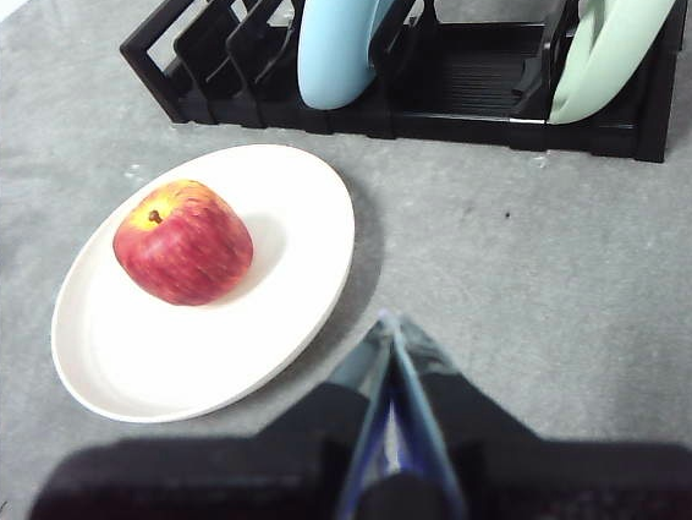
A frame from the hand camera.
Question: Using depth, how far is the apple located at (184, 245) from the plate located at (137, 357)? I need it in mm. Roughly is fine. Leave out the unit.
Answer: 85

Question: Let's figure out how wide the apple is. I need it in mm. Roughly is fine. Leave out the unit.
Answer: 74

Question: Estimate depth: the plate located at (137, 357). I need it in mm. Roughly is fine. Leave out the unit.
Answer: 336

Question: camera to the apple distance pls
I need it in mm. Roughly is fine. Leave out the unit.
Answer: 306

